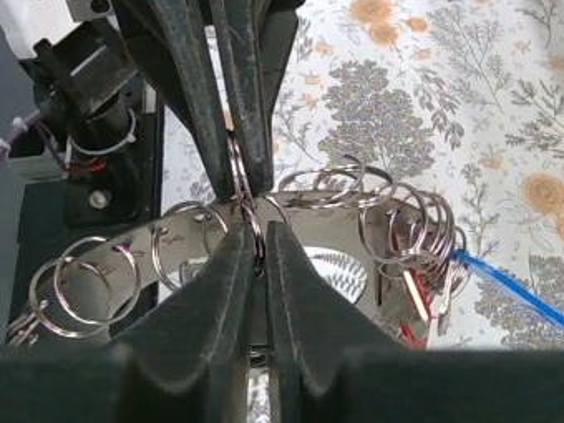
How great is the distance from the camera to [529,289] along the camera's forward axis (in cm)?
52.0

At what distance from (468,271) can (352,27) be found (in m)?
0.30

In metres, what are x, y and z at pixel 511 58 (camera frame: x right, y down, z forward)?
(0.231, -0.153, 0.648)

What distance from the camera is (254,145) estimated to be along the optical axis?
152mm

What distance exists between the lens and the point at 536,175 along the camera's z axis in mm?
574

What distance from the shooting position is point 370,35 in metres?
0.68

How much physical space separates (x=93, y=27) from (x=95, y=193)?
0.15 m

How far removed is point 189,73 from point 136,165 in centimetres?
47.4

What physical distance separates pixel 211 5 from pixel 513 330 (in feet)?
1.40

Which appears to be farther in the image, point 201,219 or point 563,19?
point 563,19

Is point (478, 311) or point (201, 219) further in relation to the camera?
point (478, 311)

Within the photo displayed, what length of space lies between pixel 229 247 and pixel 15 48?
1.478 feet

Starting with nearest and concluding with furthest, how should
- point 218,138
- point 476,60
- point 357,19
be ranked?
point 218,138 < point 476,60 < point 357,19

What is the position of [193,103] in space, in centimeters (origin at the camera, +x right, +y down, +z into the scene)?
(-2.1, -2.5, 15.0)

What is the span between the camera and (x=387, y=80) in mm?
647

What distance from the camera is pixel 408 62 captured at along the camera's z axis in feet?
2.16

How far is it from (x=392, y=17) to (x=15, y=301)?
46.9 centimetres

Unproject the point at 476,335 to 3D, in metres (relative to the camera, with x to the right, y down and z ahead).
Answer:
(0.147, 0.093, 0.505)

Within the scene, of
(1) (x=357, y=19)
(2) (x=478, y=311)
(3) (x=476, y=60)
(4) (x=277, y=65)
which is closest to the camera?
(4) (x=277, y=65)

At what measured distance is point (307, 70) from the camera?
2.178ft

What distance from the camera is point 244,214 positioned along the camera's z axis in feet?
0.51

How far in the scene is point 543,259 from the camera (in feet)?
1.75

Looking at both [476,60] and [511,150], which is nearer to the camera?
[511,150]
